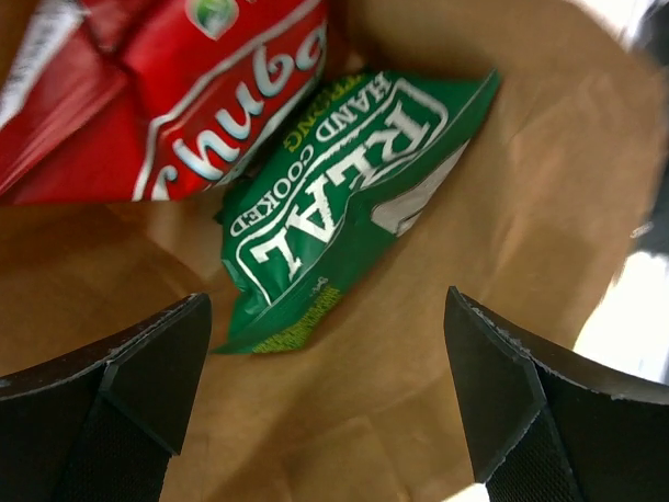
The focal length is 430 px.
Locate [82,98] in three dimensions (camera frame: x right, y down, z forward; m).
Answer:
(-0.093, -0.057, 0.160)

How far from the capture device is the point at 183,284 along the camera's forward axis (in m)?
0.308

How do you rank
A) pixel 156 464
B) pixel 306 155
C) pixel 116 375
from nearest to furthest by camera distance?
pixel 116 375 < pixel 156 464 < pixel 306 155

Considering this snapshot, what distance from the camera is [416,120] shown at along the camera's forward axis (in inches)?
7.92

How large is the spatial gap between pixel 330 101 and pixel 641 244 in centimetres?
26.5

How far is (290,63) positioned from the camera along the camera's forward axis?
0.198m

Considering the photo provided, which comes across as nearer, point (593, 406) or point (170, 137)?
point (593, 406)

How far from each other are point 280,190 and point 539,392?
0.177m

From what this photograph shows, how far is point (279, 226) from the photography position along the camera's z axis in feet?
0.743

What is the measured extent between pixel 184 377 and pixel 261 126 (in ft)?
0.435

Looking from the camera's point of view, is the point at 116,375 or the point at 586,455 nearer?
the point at 586,455

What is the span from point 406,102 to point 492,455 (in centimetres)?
16.0

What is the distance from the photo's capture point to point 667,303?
309 mm

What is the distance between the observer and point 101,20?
0.153 meters

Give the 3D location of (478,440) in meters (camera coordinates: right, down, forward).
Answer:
(0.039, 0.051, 0.113)

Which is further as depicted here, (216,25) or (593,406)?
(216,25)

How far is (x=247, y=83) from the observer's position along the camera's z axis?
0.634 ft

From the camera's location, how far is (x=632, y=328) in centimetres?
31.4

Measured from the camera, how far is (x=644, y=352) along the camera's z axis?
310mm

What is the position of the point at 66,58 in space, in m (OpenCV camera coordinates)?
(-0.095, -0.069, 0.153)

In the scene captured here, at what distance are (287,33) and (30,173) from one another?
11.7cm

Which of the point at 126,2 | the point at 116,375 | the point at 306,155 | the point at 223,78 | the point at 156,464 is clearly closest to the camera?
the point at 116,375
